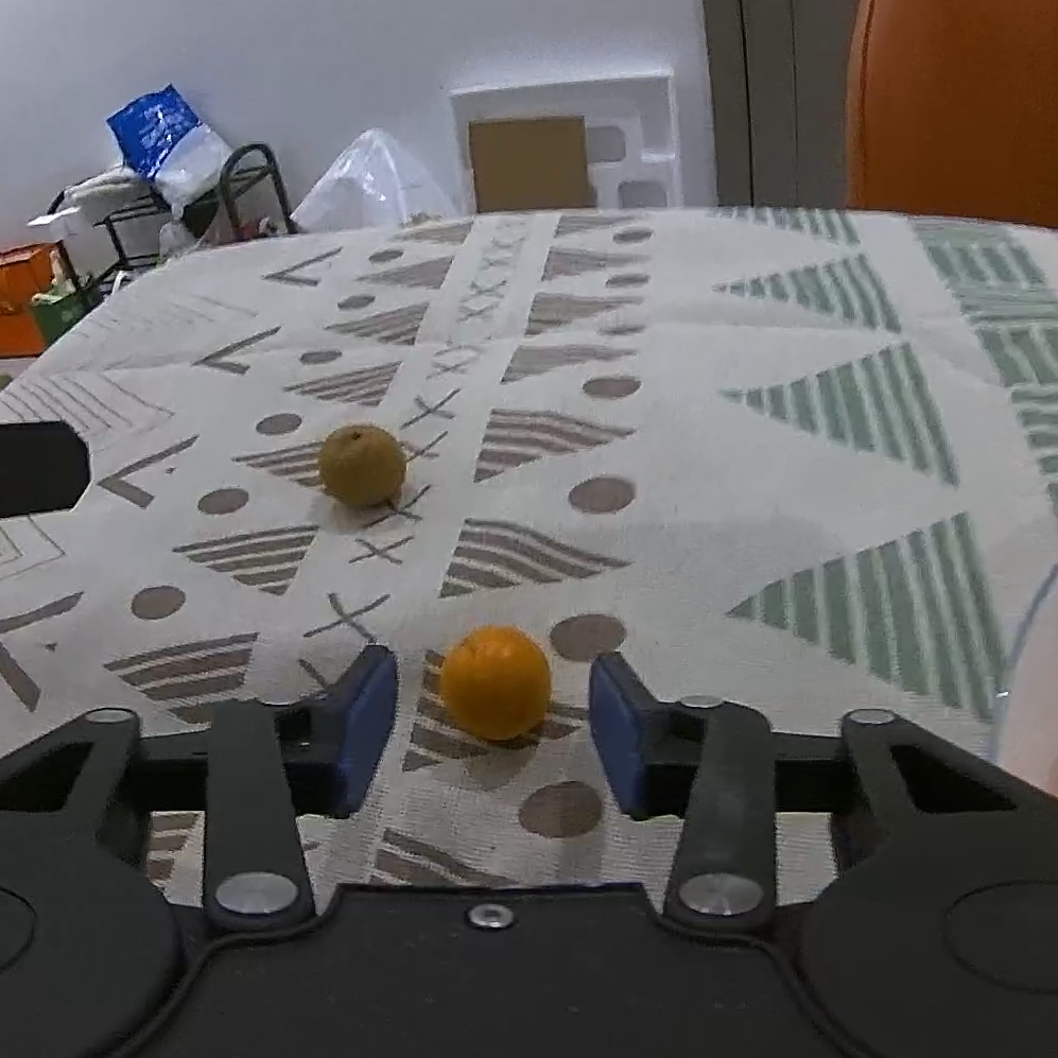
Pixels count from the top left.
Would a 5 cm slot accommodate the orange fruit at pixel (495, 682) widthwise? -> Yes.
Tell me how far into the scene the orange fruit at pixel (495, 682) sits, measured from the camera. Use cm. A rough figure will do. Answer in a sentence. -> I'd estimate 17 cm.
